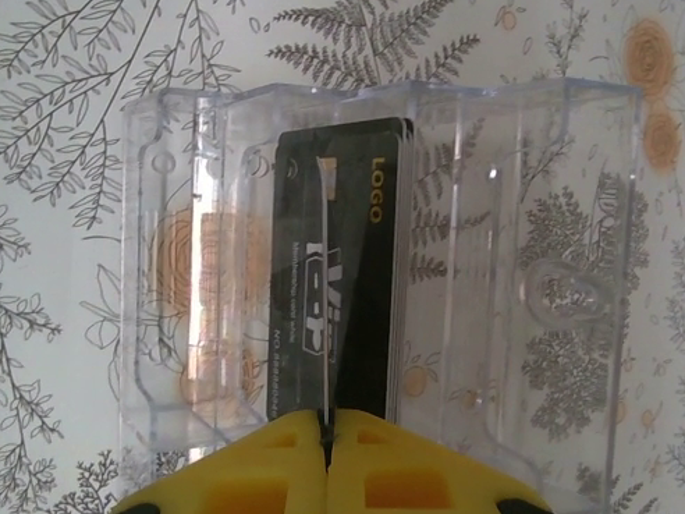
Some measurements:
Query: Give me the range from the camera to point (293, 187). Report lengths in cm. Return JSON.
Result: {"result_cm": 15.5}
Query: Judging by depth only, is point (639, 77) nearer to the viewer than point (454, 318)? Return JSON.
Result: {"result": false}
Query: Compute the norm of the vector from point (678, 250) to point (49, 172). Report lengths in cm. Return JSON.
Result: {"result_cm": 30.5}
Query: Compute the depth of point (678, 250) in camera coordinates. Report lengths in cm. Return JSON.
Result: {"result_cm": 29.9}
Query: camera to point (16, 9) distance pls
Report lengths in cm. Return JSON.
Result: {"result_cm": 14.6}
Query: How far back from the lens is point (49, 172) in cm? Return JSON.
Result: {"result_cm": 15.6}
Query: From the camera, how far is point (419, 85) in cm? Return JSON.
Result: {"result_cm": 21.0}
